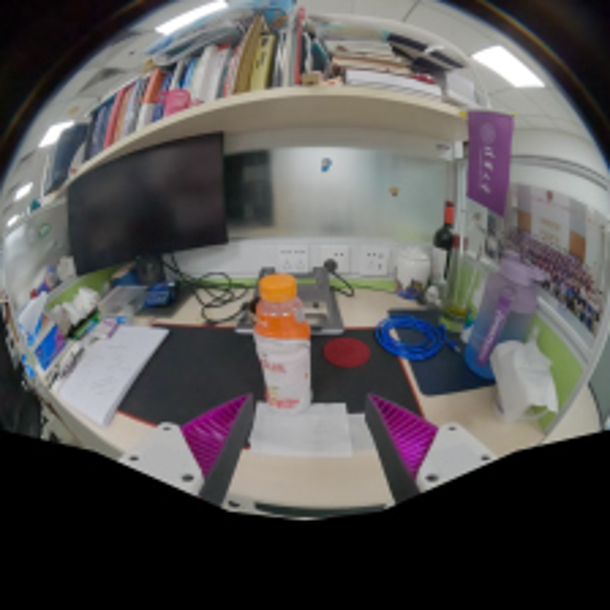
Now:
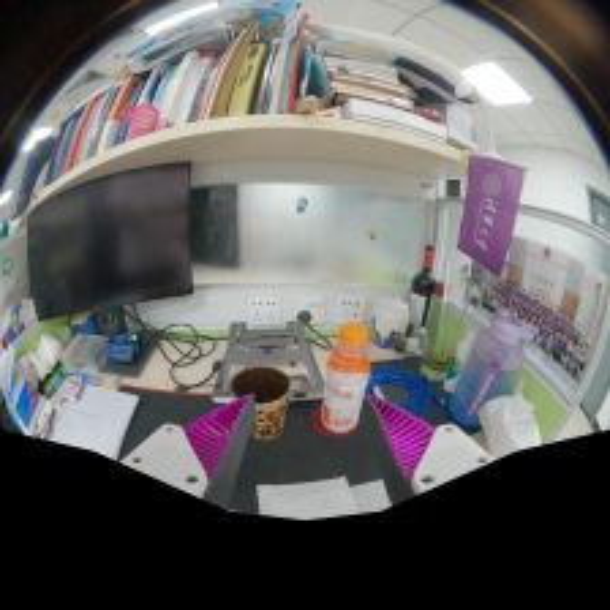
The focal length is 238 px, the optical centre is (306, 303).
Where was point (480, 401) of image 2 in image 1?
[491, 343]
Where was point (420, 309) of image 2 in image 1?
[442, 262]
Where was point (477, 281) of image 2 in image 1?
[493, 232]
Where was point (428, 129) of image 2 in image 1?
[422, 88]
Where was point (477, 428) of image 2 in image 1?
[492, 383]
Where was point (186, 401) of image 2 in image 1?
[212, 333]
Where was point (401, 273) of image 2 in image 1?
[424, 229]
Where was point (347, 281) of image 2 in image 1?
[371, 235]
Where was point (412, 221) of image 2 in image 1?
[432, 181]
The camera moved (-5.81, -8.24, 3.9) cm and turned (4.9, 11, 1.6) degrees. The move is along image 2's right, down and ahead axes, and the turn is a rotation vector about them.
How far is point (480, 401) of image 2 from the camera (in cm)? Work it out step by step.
Match in image 1: (491, 343)
Lens distortion: too large to triangulate
Depth ≈ 29.1 cm
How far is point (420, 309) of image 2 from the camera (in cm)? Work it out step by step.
Match in image 1: (442, 262)
Lens distortion: too large to triangulate
Depth ≈ 58.9 cm
